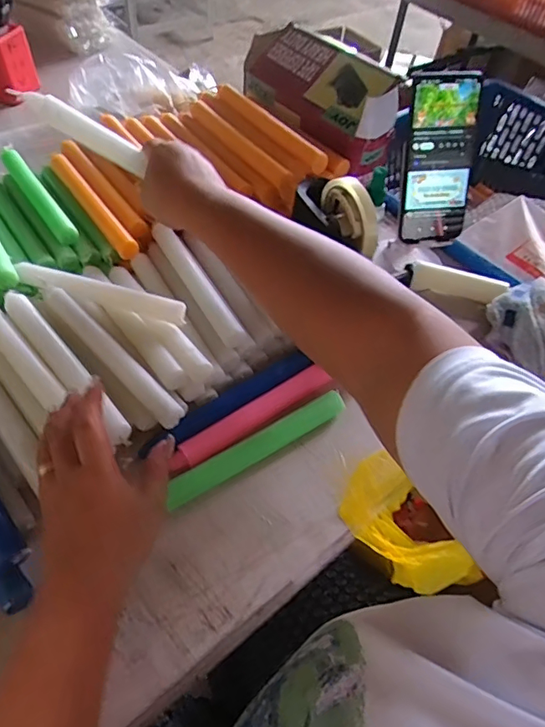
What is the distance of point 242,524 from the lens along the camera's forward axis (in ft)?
1.342

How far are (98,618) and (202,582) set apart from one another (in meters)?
0.096

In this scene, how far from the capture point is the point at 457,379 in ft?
0.926

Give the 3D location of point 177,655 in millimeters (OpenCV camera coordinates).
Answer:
(-68, 211, 354)

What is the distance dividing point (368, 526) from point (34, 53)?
40.73 inches

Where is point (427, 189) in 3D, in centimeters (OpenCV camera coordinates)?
(16.9, -19.0, 53.3)

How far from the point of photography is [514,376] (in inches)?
11.09

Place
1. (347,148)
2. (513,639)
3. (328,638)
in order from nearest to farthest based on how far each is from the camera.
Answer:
(513,639)
(328,638)
(347,148)

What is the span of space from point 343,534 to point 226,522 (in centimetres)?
10.0

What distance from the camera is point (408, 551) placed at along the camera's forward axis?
450 mm

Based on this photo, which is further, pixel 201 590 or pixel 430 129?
pixel 430 129

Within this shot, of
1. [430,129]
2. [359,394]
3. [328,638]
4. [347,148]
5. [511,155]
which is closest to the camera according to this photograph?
[328,638]

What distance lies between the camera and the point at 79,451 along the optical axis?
33.3cm

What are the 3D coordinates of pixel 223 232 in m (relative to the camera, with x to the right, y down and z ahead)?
(-0.040, -0.108, 0.405)

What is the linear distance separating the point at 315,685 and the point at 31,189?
0.589 m

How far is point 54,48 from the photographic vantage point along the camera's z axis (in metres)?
0.926

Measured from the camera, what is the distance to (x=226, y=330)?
0.474m

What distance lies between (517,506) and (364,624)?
4.94 inches

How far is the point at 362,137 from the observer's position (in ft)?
1.955

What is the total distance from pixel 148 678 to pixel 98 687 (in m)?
0.064

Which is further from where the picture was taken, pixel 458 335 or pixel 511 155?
pixel 511 155

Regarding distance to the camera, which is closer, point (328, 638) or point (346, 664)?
point (346, 664)

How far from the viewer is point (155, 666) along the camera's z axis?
0.347 meters
